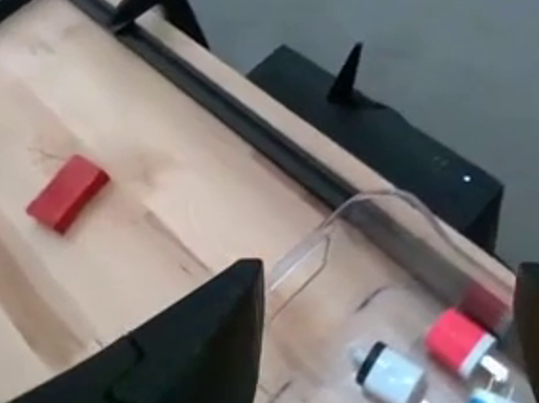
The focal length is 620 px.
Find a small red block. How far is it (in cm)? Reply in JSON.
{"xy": [79, 178], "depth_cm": 51.7}
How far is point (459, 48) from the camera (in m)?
1.702
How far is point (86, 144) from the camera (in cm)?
55.6
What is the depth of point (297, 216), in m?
0.483
